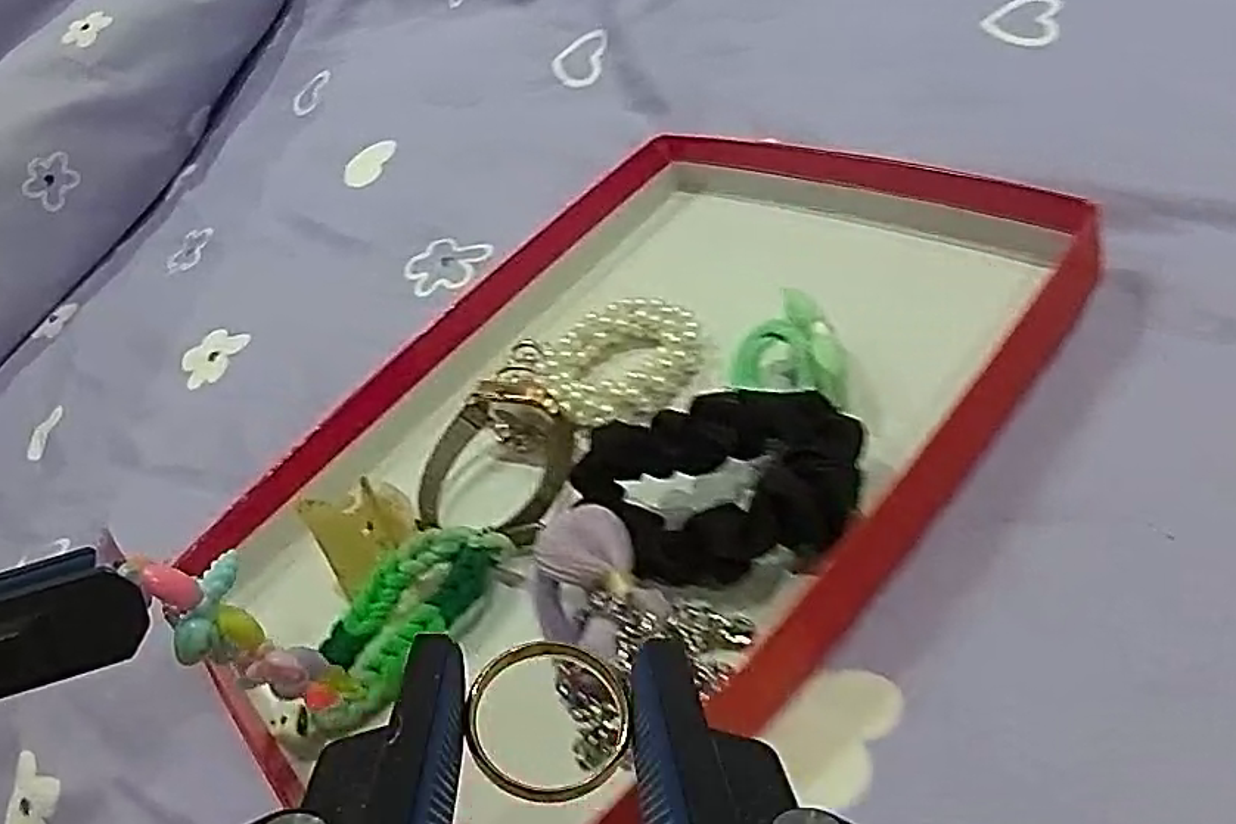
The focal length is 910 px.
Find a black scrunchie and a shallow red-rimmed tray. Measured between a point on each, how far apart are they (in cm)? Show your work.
Black scrunchie: pixel (810, 450), depth ≈ 23.6 cm
Shallow red-rimmed tray: pixel (949, 285), depth ≈ 28.0 cm
Gap in the image plane ≈ 8.4 cm
Depth gap = 28.0 - 23.6 = 4.4 cm
Distance = √(gap in the image plane² + depth gap²) = √(8.4² + 4.4²) = 9.5 cm
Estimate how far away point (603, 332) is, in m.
0.338
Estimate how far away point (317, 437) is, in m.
0.346
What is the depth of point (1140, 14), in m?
0.283
